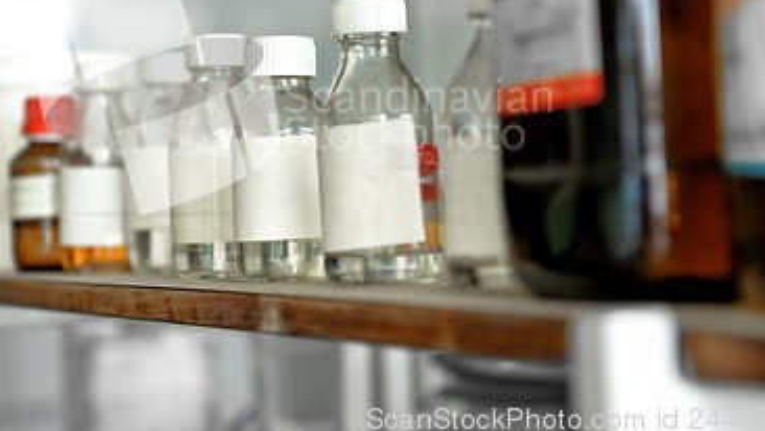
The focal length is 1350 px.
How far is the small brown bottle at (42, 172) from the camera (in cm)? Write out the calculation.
Opposite edges: (43, 94), (33, 269)
True size ≈ 12.8 cm
Size in pixels = √((43 - 33)² + (269 - 94)²) = 175 px
Depth = focal length · true size / size in pixels = 1350 · 12.8 / 175 = 98.7 cm
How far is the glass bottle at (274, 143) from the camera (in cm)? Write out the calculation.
Opposite edges: (271, 35), (281, 280)
True size ≈ 12.8 cm
Size in pixels = √((281 - 271)² + (280 - 35)²) = 245 px
Depth = focal length · true size / size in pixels = 1350 · 12.8 / 245 = 70.5 cm
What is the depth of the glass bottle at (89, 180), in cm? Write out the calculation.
Opposite edges: (91, 76), (94, 270)
True size ≈ 13.3 cm
Size in pixels = √((94 - 91)² + (270 - 76)²) = 194 px
Depth = focal length · true size / size in pixels = 1350 · 13.3 / 194 = 92.6 cm
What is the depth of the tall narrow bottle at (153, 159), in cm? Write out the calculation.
Opposite edges: (165, 51), (144, 272)
True size ≈ 14.7 cm
Size in pixels = √((165 - 144)² + (272 - 51)²) = 222 px
Depth = focal length · true size / size in pixels = 1350 · 14.7 / 222 = 89.4 cm
